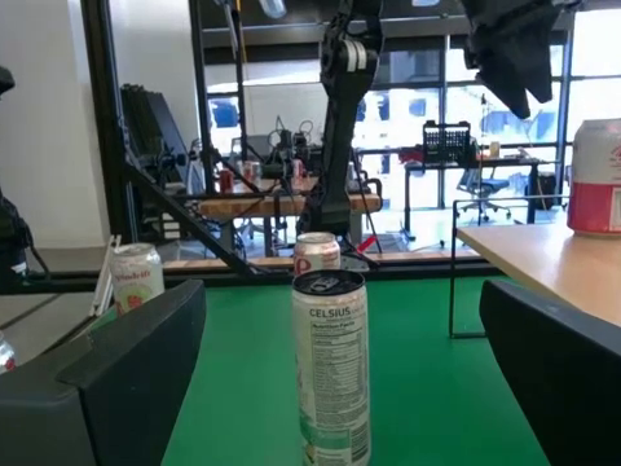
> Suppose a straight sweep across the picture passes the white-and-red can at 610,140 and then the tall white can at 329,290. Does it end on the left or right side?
left
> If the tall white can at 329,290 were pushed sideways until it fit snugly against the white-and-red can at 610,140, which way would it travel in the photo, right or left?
right
